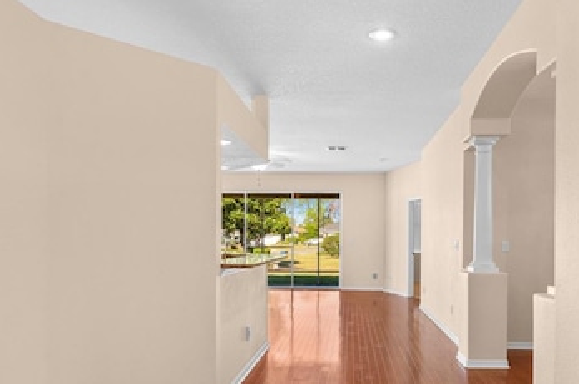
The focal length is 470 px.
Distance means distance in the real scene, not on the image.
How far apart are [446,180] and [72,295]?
15.0ft

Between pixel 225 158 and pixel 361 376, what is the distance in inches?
106

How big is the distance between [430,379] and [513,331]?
66.5 inches

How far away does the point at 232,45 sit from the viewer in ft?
12.9

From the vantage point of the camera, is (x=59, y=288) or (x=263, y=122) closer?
(x=59, y=288)

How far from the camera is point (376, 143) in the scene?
302 inches

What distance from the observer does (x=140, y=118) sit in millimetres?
3261

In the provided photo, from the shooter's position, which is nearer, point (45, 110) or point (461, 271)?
point (45, 110)

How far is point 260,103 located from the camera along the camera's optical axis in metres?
5.31

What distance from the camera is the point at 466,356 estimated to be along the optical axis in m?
4.38

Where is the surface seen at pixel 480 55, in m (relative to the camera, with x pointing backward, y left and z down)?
(-3.92, -1.60, -1.12)

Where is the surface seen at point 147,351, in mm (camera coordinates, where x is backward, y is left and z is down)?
(-3135, 919, 1061)

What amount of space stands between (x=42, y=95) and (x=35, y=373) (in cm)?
155

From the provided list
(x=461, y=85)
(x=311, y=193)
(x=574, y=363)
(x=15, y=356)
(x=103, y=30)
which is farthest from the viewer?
(x=311, y=193)

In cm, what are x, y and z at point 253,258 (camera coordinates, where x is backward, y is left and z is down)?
(-569, 40, 81)

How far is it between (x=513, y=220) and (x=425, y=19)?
9.79 ft

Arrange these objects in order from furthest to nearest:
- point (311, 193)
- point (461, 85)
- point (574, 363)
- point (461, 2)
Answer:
1. point (311, 193)
2. point (461, 85)
3. point (461, 2)
4. point (574, 363)

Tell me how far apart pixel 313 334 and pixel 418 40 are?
3.93m

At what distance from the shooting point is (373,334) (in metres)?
5.99

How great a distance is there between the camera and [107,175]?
10.2 ft

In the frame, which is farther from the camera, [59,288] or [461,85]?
[461,85]

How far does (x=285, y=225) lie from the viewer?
11250 mm

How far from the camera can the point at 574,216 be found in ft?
6.41
